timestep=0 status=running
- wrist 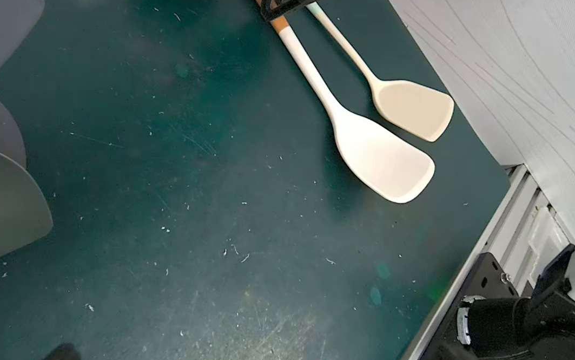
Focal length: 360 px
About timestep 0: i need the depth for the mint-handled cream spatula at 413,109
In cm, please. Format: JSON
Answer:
{"result_cm": 44.8}
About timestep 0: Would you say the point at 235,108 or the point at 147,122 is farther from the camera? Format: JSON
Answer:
{"result": "point at 235,108"}
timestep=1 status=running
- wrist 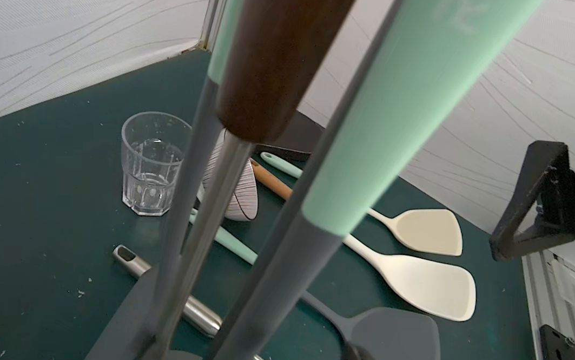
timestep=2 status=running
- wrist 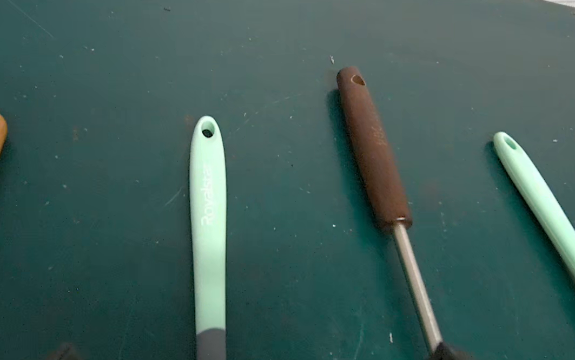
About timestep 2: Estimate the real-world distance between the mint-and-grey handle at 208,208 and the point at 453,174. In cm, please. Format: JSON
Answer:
{"result_cm": 16.6}
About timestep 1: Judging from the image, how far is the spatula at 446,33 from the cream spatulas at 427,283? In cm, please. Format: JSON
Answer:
{"result_cm": 48.2}
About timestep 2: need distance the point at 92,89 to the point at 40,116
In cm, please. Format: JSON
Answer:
{"result_cm": 3.2}
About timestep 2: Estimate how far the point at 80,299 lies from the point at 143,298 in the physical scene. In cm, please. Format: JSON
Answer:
{"result_cm": 2.5}
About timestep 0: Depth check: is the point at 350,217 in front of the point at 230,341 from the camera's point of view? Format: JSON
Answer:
{"result": false}
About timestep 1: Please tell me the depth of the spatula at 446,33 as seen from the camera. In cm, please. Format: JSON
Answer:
{"result_cm": 5.2}
